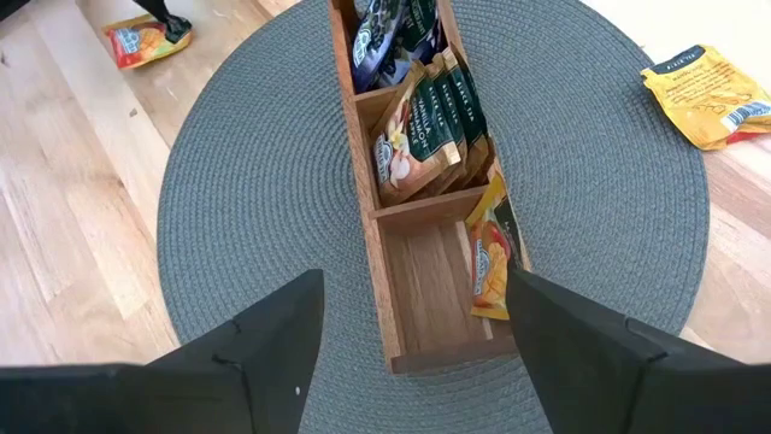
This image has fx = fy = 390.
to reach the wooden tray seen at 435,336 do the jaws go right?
yes

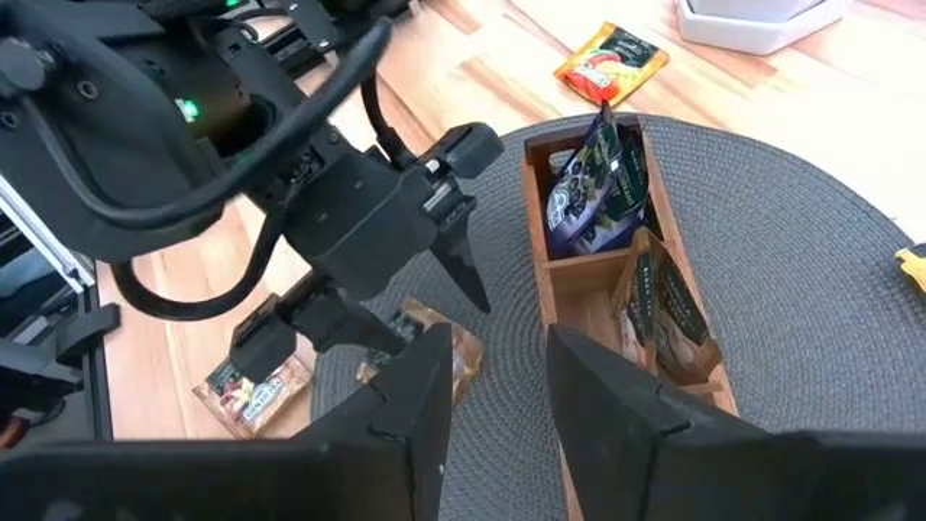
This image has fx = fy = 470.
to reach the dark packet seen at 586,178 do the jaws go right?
yes

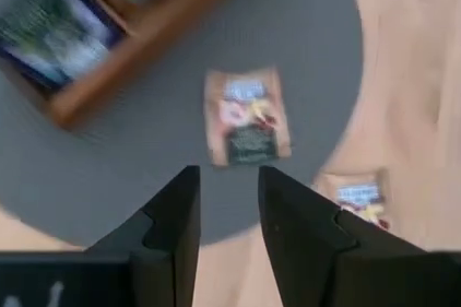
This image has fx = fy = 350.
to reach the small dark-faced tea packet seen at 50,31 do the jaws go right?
no

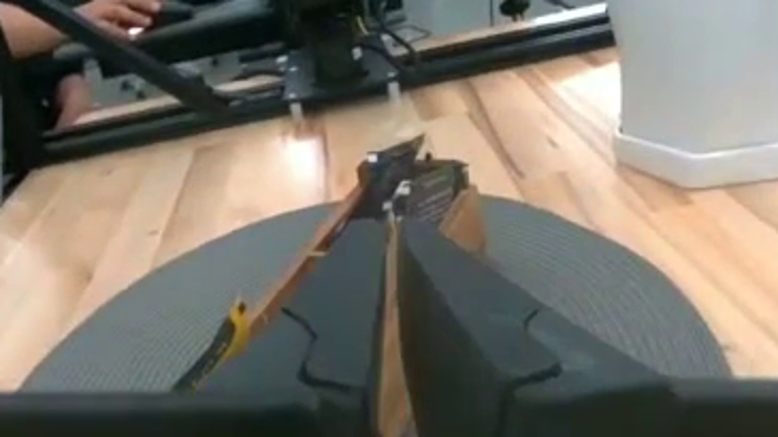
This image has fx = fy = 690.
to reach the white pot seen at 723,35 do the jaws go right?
yes

